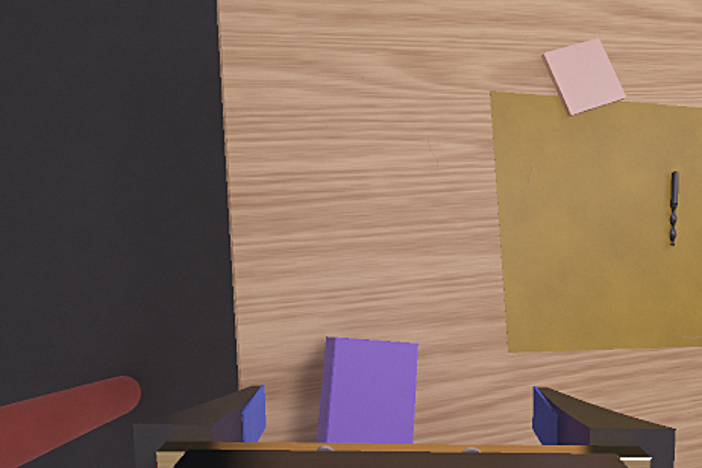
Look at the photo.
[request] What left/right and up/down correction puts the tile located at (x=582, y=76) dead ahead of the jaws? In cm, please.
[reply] right by 15.9; up by 17.7
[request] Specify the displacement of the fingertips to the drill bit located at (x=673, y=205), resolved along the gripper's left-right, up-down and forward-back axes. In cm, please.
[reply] right by 23.4; up by 6.7; forward by 25.4
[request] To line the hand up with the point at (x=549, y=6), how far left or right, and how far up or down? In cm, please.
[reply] right by 13.5; up by 24.2
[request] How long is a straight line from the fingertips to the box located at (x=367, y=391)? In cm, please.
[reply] 10.8
